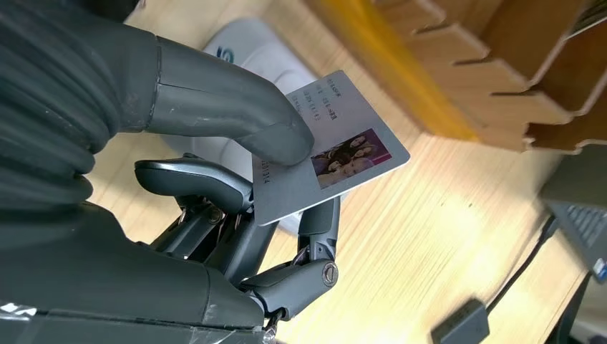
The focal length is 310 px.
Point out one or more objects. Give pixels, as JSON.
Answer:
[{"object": "ID card", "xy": [330, 168]}]

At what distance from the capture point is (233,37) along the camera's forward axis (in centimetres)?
18.1

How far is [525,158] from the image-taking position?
1.035ft

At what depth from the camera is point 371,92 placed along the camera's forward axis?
0.24 m

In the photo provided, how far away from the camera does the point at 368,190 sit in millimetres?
262

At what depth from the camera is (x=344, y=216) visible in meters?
0.26

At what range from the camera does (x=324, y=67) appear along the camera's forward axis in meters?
0.23

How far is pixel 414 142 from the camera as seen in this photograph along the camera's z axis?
0.27 meters
